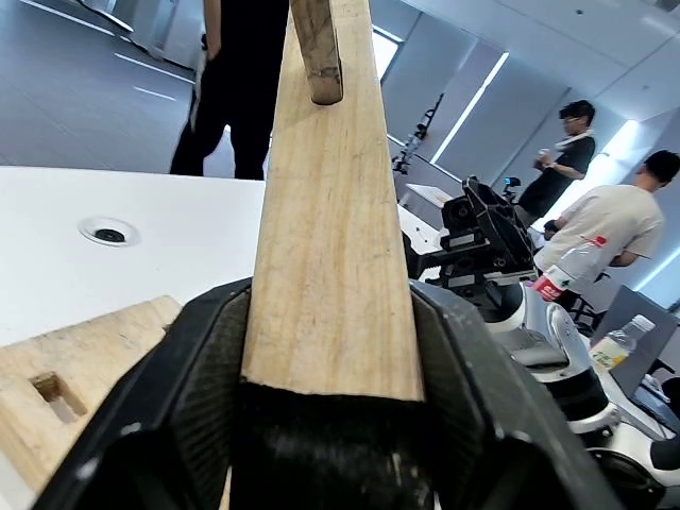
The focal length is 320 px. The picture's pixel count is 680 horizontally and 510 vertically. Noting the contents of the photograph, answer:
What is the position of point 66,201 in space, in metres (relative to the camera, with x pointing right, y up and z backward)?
(-0.314, 0.081, -0.370)

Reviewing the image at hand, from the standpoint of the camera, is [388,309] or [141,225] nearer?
[388,309]

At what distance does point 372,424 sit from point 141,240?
40.5cm

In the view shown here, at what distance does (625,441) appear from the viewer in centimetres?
25.8

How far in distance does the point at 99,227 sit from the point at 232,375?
15.42 inches

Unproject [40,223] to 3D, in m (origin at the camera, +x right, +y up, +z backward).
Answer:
(-0.302, 0.049, -0.324)

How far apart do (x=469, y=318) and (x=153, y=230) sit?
439 mm

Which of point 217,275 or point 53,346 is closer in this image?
point 53,346

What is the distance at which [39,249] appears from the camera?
0.300 meters

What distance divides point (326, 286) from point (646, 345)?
1095mm

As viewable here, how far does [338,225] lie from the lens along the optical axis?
0.092 m

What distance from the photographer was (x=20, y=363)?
19.3 cm

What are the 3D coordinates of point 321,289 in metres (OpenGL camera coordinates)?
(-0.005, -0.004, -0.080)

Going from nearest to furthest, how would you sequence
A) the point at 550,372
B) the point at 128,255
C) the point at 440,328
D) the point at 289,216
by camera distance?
the point at 440,328
the point at 289,216
the point at 550,372
the point at 128,255

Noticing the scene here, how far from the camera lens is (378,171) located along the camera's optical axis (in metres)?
0.101

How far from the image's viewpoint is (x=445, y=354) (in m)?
0.061

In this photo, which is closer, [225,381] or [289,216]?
[225,381]

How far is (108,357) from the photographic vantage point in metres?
0.225

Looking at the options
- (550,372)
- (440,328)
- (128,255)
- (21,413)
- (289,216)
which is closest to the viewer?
(440,328)

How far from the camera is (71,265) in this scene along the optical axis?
0.305m

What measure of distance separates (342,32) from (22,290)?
0.307 meters

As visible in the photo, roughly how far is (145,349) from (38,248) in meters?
0.165

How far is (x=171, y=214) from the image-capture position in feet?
1.515
